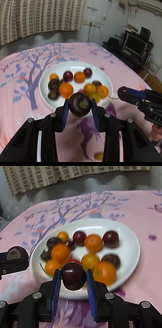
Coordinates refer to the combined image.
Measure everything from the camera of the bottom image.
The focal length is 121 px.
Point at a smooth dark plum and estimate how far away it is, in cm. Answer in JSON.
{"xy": [73, 279], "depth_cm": 11.1}
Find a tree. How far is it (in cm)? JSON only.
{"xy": [68, 210], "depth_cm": 53.1}
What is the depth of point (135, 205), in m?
0.437
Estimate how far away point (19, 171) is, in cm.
99.3
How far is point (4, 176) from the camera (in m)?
1.189
